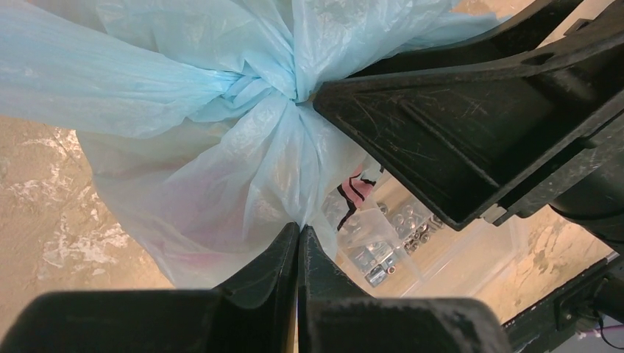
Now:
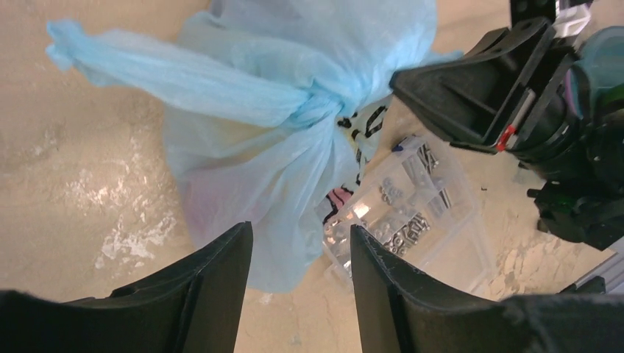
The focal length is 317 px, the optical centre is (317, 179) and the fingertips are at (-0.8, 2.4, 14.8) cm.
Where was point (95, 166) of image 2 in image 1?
[12, 150]
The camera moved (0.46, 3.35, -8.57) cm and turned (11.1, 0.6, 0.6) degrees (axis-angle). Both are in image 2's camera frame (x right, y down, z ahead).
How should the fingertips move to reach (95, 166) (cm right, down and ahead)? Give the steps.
Same point in image 1: (12, 150)
Lens distortion: small
With the camera's turn undone = (12, 150) rotated by (-11.1, -0.6, -0.6) degrees = (5, 215)
Shift in x = 5 - 95 = -90 px
Pixels from centre = 5 - 317 = -312 px
Depth = (focal length · move right - pixels from centre · move ahead) / shift = (317 · 0.46 - (-312) · (-8.57)) / (-90) = (145.82 - 2673.84) / (-90) = -2528.02 / (-90) = 28.1 cm
Right of the camera ≈ -19.9 cm
Down from the camera ≈ -1.1 cm
From the fingertips = (right, down, depth) - fingertips = (-19.9, -1.1, 28.1) - (-0.8, 2.4, 14.8) = (-19.1, -3.5, 13.3) cm
If I closed now, would that point be between the fingertips? no
